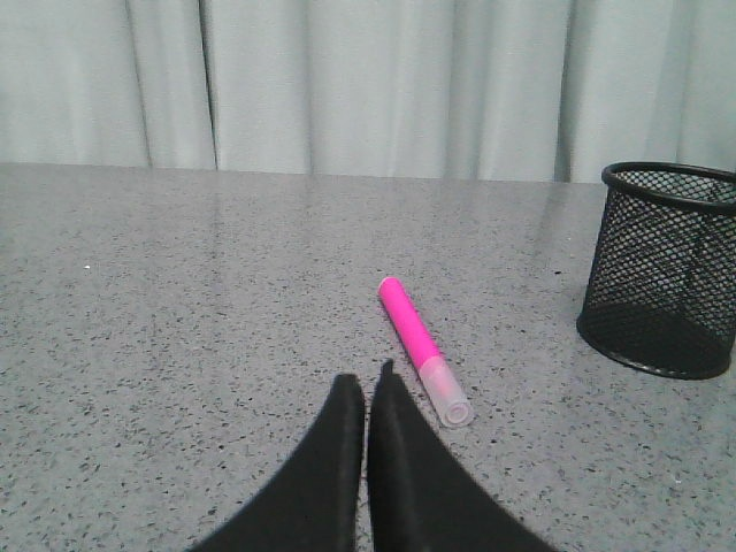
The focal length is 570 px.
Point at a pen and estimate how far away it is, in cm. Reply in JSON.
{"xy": [449, 399], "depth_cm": 25.4}
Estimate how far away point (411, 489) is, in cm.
7.3
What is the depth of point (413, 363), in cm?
29.2
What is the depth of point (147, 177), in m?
0.592
